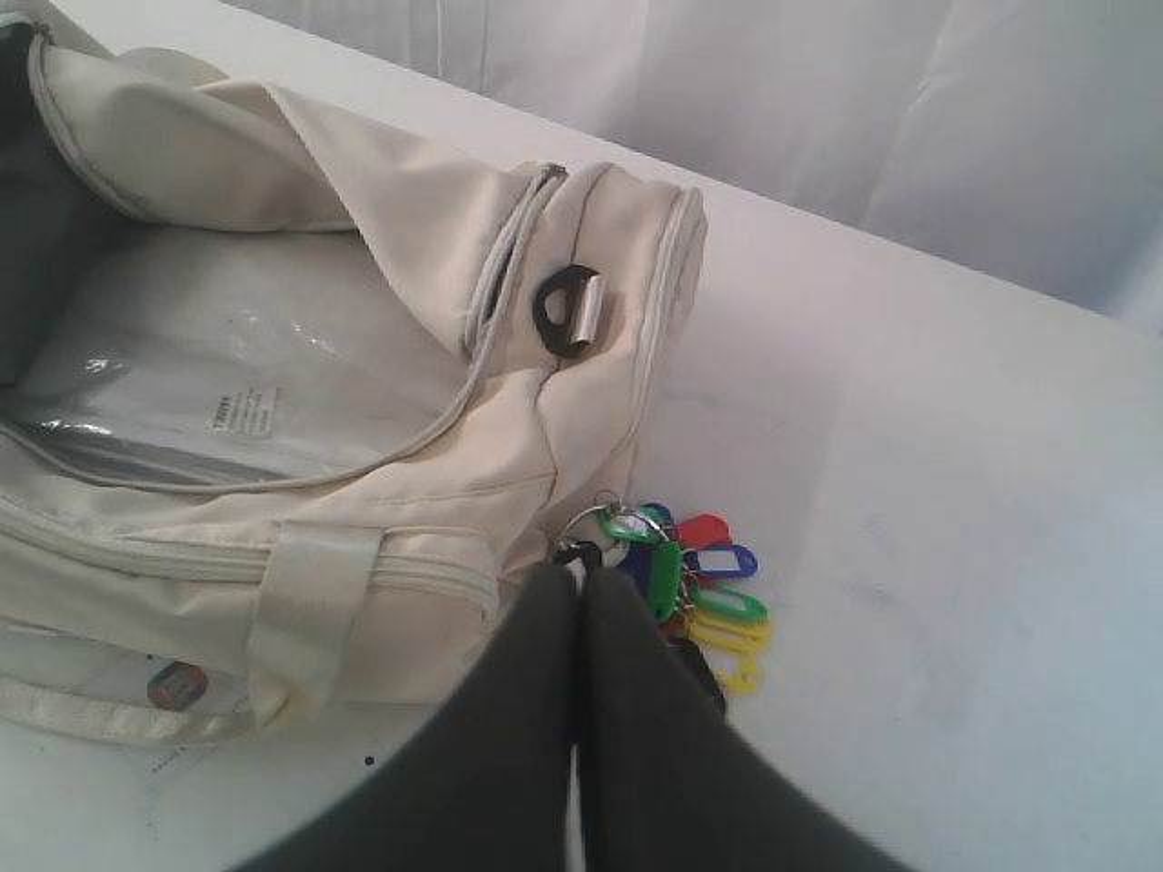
Operator: Where in 3D space is the white printed label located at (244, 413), relative to the camera? Use the camera axes x right, y down, z forward and give the answer in metres.
Robot: (-0.173, 0.007, 0.466)
